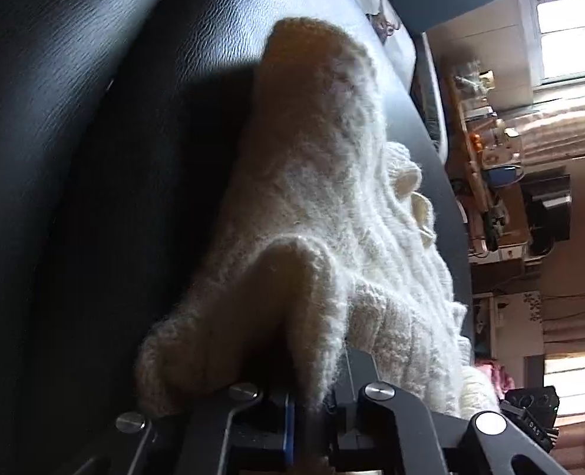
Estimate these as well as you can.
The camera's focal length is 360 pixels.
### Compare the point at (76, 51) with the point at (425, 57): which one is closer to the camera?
the point at (76, 51)

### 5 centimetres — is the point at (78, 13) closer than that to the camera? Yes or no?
no

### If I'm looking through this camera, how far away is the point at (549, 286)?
255.5 centimetres

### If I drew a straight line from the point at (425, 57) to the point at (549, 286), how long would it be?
264.4 centimetres

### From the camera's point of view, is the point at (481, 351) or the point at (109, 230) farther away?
the point at (481, 351)

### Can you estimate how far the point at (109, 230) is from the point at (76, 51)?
6.3 centimetres

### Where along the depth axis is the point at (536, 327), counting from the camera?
253.3 centimetres

